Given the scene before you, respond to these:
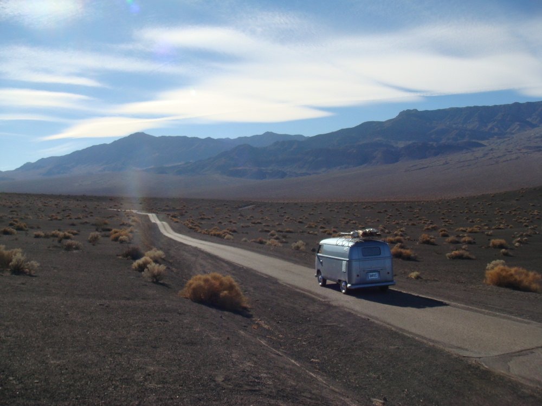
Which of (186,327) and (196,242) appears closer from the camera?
(186,327)

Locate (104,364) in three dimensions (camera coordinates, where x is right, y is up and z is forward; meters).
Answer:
(-2.22, -2.16, 6.29)

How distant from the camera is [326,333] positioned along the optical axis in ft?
35.2

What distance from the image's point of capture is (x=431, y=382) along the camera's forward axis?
23.7ft

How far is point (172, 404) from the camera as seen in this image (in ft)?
17.6

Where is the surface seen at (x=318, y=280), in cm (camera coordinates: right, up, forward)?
(182, -296, 1788)

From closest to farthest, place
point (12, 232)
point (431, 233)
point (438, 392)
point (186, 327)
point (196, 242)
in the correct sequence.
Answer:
point (438, 392)
point (186, 327)
point (12, 232)
point (196, 242)
point (431, 233)

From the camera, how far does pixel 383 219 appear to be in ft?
197

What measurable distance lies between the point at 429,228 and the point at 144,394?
4477 centimetres

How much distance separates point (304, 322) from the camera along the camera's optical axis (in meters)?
11.9

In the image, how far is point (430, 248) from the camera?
3338 centimetres

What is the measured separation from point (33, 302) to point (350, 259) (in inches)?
370

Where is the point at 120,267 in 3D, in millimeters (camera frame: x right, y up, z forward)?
(-5691, -2451, 17781)

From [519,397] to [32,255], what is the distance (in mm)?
17469

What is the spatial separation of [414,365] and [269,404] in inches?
131

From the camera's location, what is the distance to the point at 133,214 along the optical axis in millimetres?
65562

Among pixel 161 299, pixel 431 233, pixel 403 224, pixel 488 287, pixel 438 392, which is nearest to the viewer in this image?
pixel 438 392

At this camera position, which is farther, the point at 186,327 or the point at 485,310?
the point at 485,310

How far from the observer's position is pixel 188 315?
10.5 m

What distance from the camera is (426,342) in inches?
366

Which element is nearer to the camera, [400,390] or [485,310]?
[400,390]

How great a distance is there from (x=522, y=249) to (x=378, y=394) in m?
28.4

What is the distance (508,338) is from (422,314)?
2.71 metres
